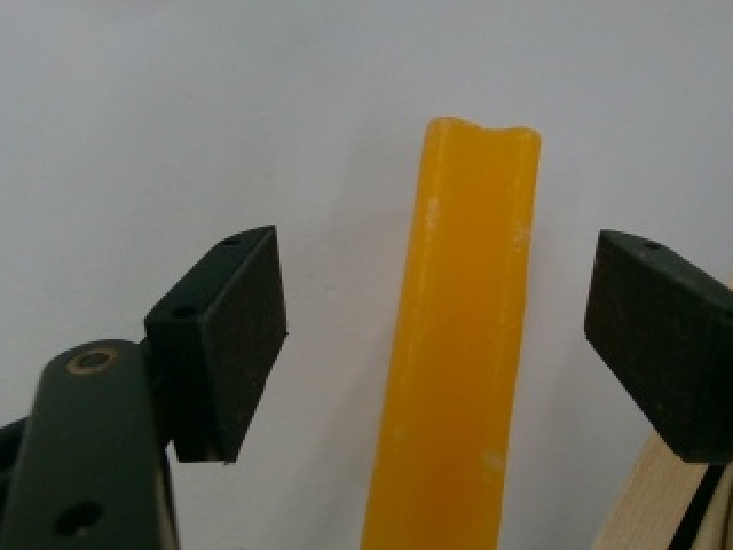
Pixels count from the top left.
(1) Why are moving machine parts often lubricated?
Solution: Lubrication reduces friction and wear between the parts.
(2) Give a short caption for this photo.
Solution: Orange bar between black gripper fingers
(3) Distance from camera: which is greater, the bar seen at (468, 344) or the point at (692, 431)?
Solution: The bar seen at (468, 344)
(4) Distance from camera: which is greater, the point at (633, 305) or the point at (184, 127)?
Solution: The point at (184, 127)
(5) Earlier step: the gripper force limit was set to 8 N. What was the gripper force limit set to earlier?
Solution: 8 N
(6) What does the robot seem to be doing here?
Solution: Getting ready to grasp an orange bar
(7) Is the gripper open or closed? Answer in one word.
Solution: Open
